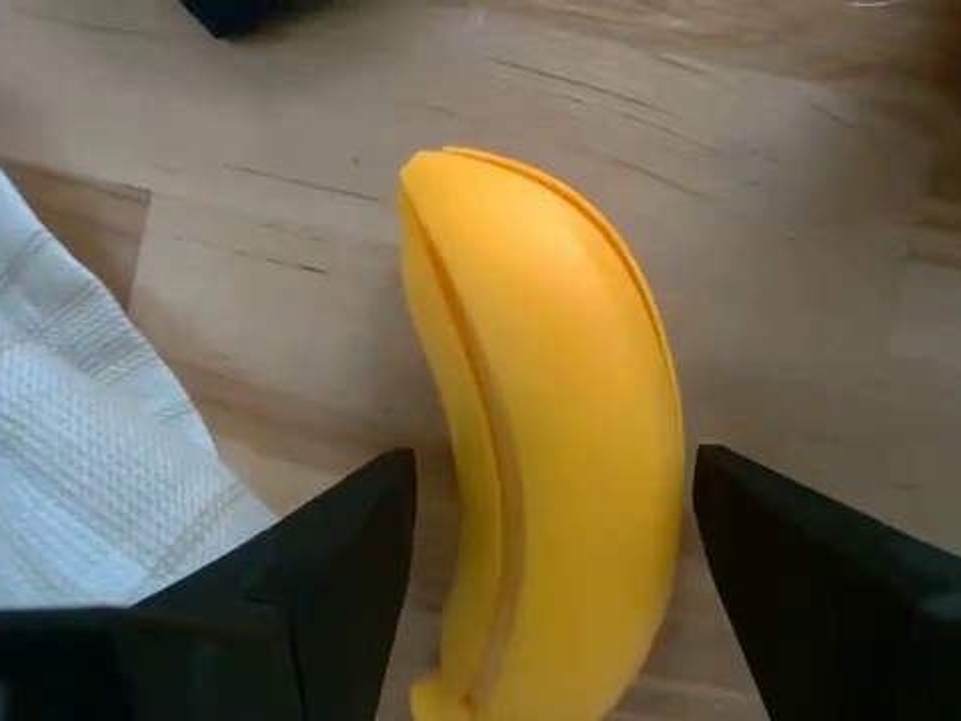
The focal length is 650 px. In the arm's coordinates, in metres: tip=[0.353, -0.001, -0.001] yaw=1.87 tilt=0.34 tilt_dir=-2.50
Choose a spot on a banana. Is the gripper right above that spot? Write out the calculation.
Banana: at (539, 433)
Spot straight below the gripper: (565, 473)
Error right in the image ≈ -0.004 m
Error up in the image ≈ 0.008 m
Image right, in the arm's axes = (cos(yaw), sin(yaw)) = (cos(1.87), sin(1.87)) = (-0.295, 0.956)
Image up, in the arm's axes = (-sin(yaw), cos(yaw)) = (-0.956, -0.295)
Move = error right * image right + error up * image up = -0.004 * (-0.295, 0.956) + 0.008 * (-0.956, -0.295) = (-0.006, -0.006) m
Target = tip + move = (0.353, -0.001) + (-0.006, -0.006) = (0.347, -0.007) m
Length of the move = sqrt((-0.006)^2 + (-0.006)^2) = 0.008 m
Lined up (within 0.02 m)? 0.008 < 0.02, so yes
